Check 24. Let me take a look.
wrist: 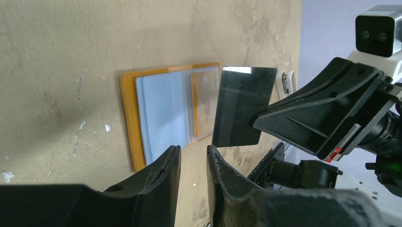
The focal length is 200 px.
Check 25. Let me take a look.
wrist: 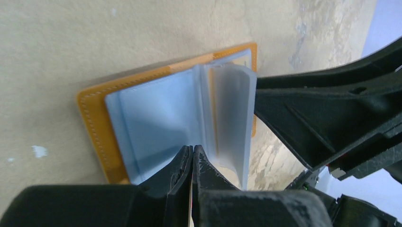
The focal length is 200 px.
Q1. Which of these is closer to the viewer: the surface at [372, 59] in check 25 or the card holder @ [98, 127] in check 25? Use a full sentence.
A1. Of the surface at [372, 59] in check 25 and the card holder @ [98, 127] in check 25, the one in front from the camera's view is the card holder @ [98, 127] in check 25.

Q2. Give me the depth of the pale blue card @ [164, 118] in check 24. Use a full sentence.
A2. The pale blue card @ [164, 118] in check 24 has a depth from the camera of 22.9 centimetres.

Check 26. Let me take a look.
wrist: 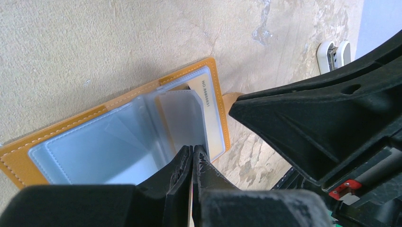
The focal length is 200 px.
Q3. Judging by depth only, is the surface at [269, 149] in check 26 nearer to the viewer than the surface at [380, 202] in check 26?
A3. no

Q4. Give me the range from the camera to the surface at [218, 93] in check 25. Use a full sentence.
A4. From where the picture was taken, the surface at [218, 93] in check 25 is about 16.6 centimetres away.

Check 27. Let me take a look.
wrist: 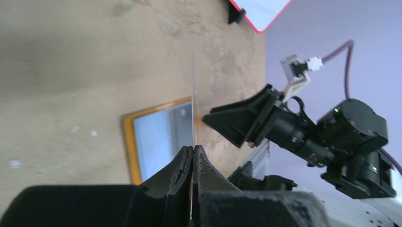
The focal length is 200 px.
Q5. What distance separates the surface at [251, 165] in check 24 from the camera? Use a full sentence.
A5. The surface at [251, 165] in check 24 has a depth from the camera of 45.8 centimetres.

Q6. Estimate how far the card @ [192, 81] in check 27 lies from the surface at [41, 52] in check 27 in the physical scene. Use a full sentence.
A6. The vector from the surface at [41, 52] in check 27 to the card @ [192, 81] in check 27 has a length of 23.2 centimetres.

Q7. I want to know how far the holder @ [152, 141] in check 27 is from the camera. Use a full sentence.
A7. The distance between the lens and the holder @ [152, 141] in check 27 is 30.6 centimetres.

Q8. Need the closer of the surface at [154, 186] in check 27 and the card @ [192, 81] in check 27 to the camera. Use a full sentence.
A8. The surface at [154, 186] in check 27 and the card @ [192, 81] in check 27 differ in depth, and the closer of them is the surface at [154, 186] in check 27.

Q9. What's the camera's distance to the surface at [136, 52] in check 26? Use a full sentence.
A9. The z-distance from the camera to the surface at [136, 52] in check 26 is 13.9 centimetres.

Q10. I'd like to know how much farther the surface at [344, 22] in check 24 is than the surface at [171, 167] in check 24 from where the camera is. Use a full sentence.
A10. The camera's distance to the surface at [344, 22] in check 24 is greater than its distance to the surface at [171, 167] in check 24 by 46.0 centimetres.

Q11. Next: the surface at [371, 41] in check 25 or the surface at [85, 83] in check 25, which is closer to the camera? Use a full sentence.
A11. In the depth comparison of the surface at [371, 41] in check 25 and the surface at [85, 83] in check 25, the closer one is the surface at [85, 83] in check 25.

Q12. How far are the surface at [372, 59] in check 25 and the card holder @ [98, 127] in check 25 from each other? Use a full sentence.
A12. A string stretched from the surface at [372, 59] in check 25 to the card holder @ [98, 127] in check 25 would measure 19.7 centimetres.

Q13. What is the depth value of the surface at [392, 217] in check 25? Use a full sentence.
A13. From where the picture was taken, the surface at [392, 217] in check 25 is about 31.9 centimetres away.

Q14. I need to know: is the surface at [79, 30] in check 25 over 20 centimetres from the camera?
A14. no

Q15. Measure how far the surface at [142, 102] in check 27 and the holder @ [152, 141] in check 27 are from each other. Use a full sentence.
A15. The distance separating the surface at [142, 102] in check 27 and the holder @ [152, 141] in check 27 is roughly 6.2 centimetres.

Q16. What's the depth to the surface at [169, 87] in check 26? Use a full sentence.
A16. Looking through the camera, the surface at [169, 87] in check 26 is about 16.0 centimetres away.

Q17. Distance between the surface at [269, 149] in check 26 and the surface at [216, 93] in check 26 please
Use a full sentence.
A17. The real-world distance between the surface at [269, 149] in check 26 and the surface at [216, 93] in check 26 is approximately 15.0 centimetres.

